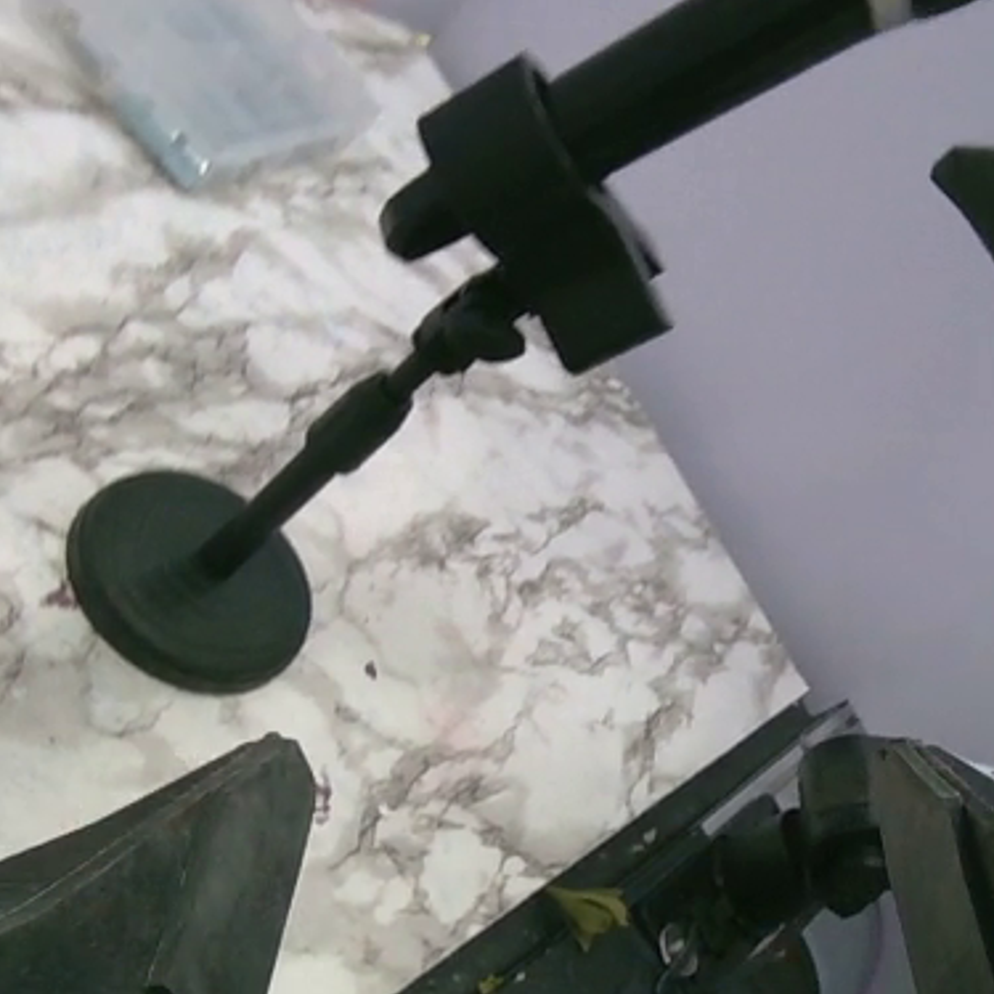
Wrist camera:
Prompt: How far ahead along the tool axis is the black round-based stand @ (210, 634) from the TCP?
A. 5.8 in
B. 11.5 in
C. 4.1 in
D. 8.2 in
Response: D.

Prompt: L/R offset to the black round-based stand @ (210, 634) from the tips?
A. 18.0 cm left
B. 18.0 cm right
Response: A.

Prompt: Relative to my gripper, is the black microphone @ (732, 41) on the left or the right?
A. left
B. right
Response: B.

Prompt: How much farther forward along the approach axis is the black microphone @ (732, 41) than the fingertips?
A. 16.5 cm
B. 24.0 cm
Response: B.

